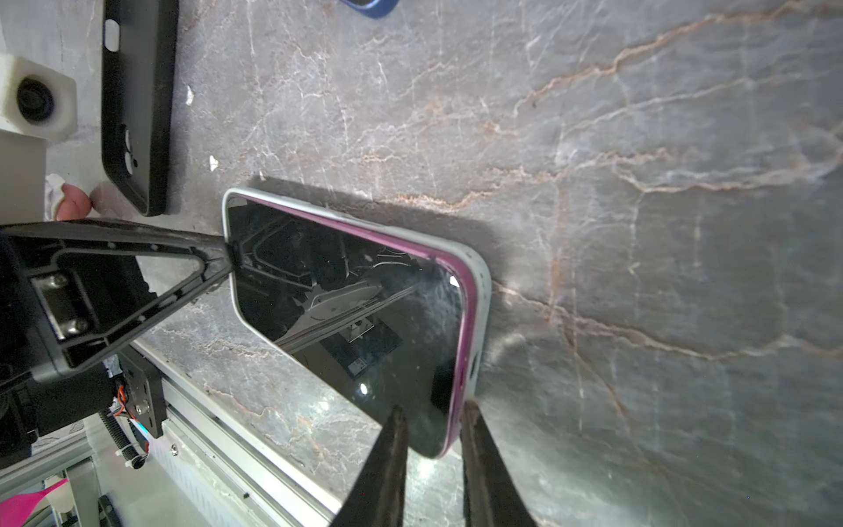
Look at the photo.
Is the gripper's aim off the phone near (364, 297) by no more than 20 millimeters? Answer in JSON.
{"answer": false}
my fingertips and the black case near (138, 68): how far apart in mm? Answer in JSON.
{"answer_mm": 283}
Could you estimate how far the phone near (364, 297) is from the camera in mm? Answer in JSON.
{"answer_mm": 111}
